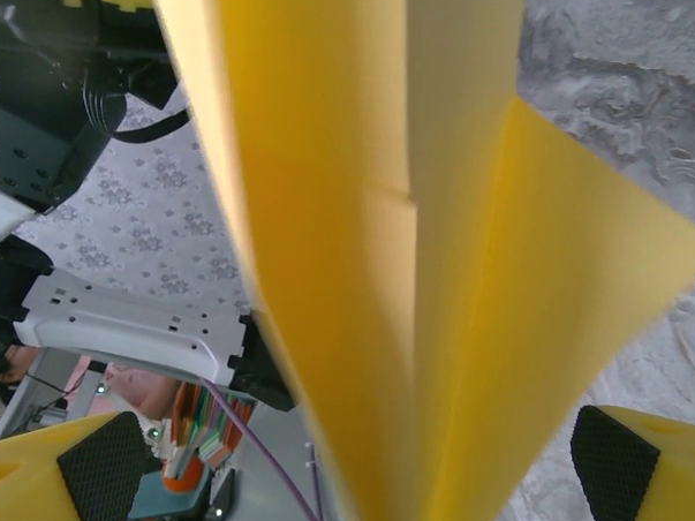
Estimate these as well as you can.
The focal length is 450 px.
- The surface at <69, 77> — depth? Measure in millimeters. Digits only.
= 201
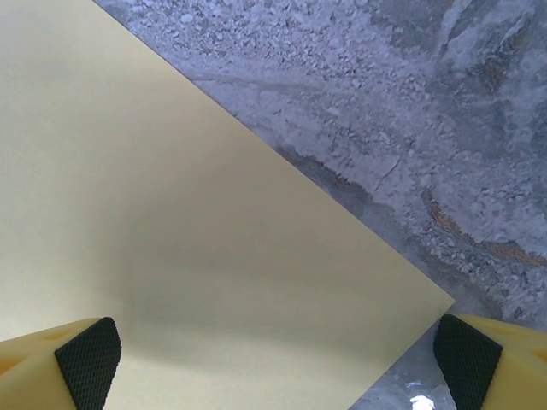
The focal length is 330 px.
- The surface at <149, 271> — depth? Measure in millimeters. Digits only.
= 102
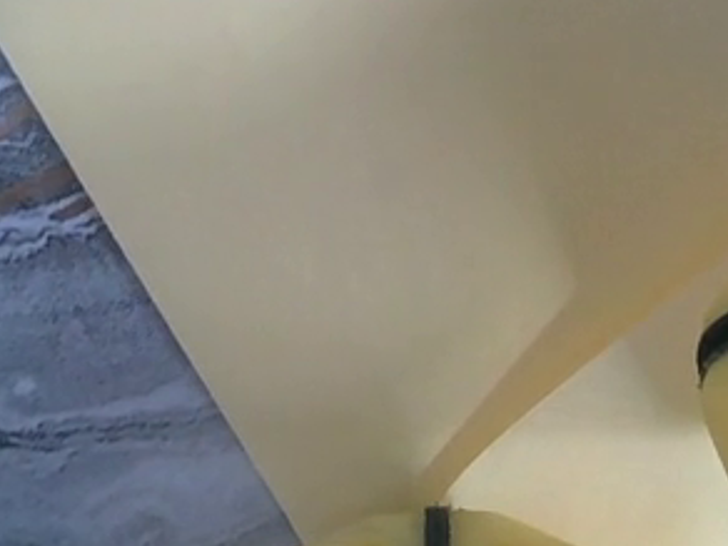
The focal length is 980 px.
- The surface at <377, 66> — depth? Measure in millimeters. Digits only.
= 94
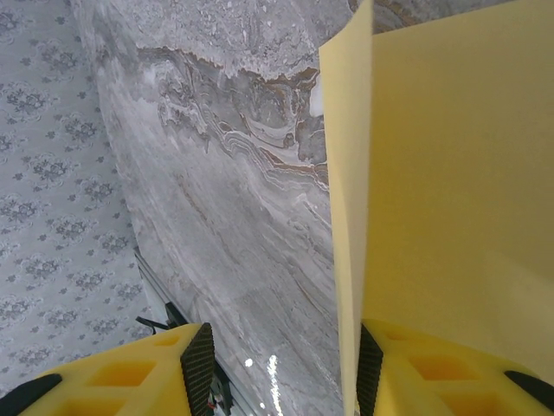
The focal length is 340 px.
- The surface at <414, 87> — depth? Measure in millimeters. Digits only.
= 106
